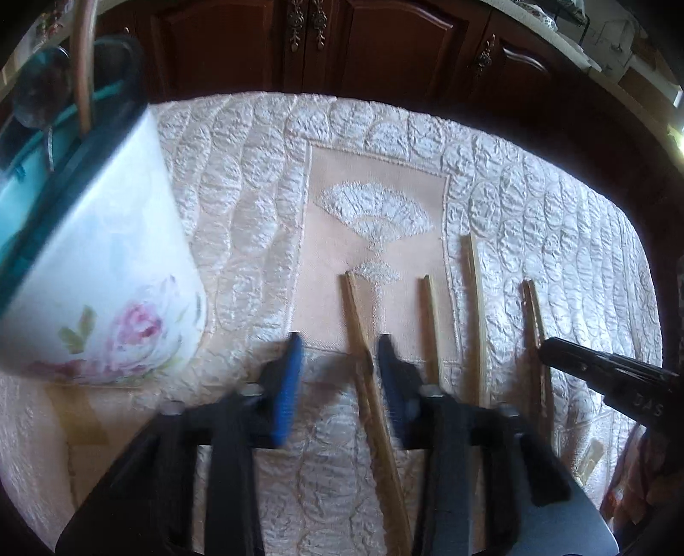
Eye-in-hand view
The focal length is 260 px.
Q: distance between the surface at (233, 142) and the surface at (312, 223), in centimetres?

8.6 centimetres.

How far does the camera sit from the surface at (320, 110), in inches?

6.3 inches.

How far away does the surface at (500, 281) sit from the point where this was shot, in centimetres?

16.5 centimetres.

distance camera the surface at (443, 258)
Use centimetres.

16.5 centimetres.

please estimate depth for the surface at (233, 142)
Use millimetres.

158 millimetres.

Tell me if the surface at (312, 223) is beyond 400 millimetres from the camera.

No.

